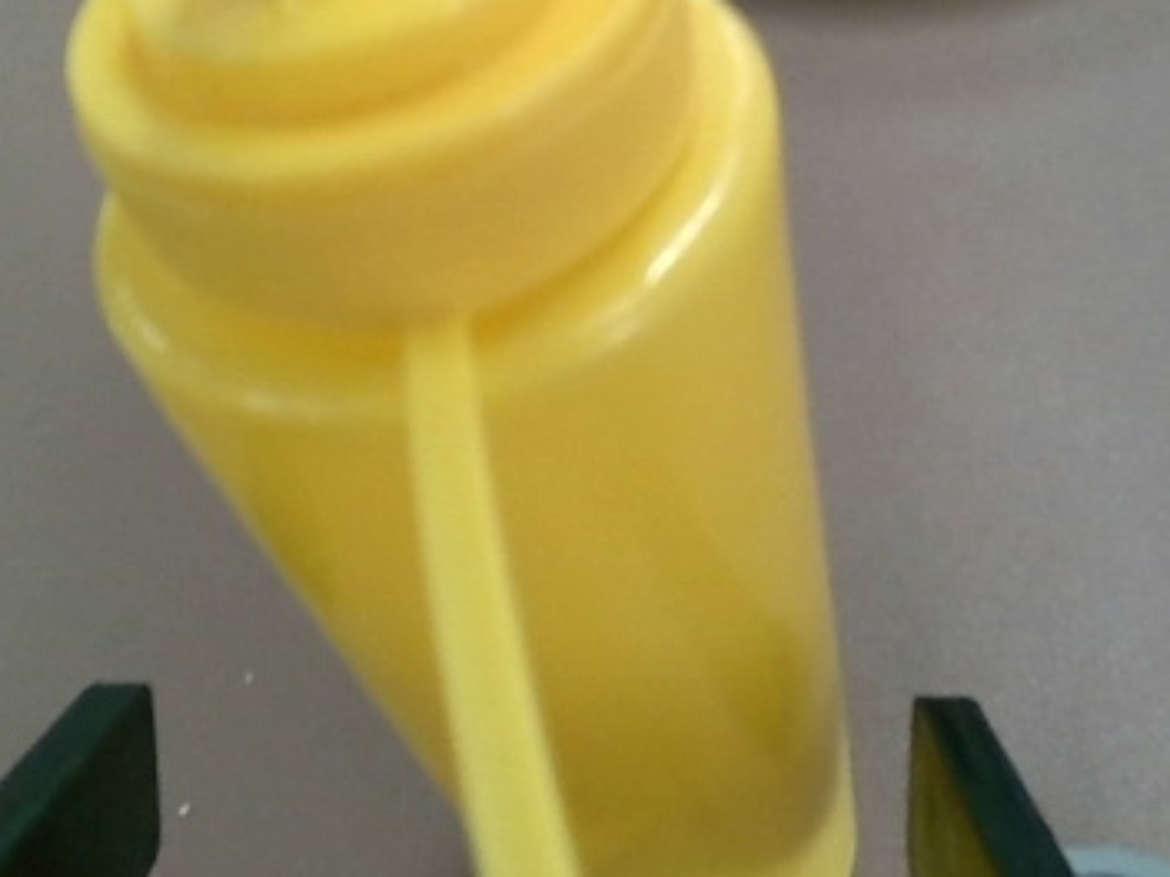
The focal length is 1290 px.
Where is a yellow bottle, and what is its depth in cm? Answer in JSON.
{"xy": [403, 81], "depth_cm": 6.5}
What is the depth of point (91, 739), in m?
0.133
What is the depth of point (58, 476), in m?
0.248
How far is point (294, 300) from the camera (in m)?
0.068
